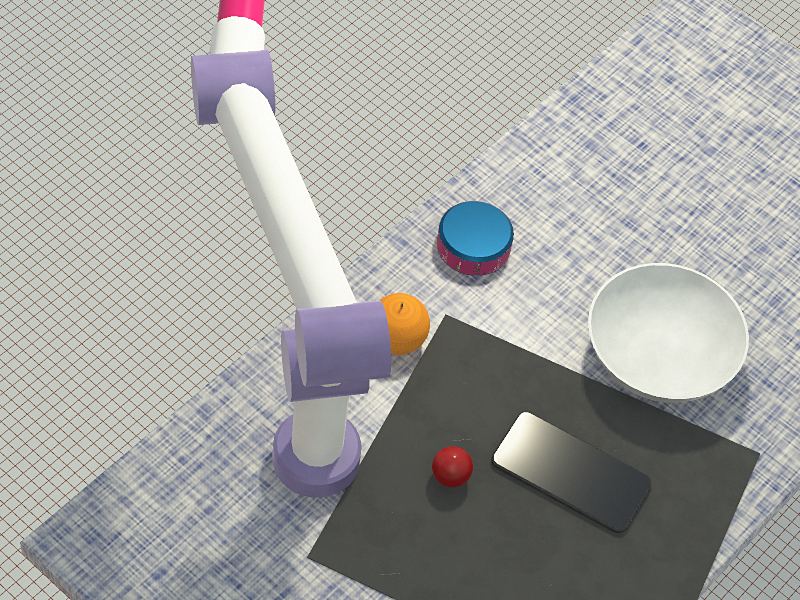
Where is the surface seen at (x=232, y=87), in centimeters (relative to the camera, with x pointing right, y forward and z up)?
(-16.4, 190.8, 20.8)

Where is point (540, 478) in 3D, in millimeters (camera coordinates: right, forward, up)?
(148, 2053, -188)

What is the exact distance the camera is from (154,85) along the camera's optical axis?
10.347 ft

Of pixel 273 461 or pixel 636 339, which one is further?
pixel 636 339

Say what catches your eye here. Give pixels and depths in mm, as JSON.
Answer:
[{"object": "phone", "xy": [571, 472], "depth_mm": 2060}, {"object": "ball", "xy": [452, 466], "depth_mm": 2015}]

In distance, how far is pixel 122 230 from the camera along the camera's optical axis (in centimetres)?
299.0

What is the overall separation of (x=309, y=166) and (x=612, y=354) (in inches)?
41.31

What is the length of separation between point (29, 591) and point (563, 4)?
53.93 inches

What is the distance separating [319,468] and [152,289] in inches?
38.91

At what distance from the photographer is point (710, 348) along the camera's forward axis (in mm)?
2159

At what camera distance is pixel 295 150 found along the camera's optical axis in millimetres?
3103

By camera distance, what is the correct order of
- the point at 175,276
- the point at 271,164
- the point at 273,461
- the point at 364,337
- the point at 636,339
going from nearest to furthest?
the point at 364,337 → the point at 271,164 → the point at 273,461 → the point at 636,339 → the point at 175,276

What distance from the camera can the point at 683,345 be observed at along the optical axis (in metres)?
2.168

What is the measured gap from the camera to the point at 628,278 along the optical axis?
7.092ft

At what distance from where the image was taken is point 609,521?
6.662 ft

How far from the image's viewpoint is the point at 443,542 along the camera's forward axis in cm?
201.1

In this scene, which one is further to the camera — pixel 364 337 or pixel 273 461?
pixel 273 461

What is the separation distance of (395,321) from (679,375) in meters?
0.323
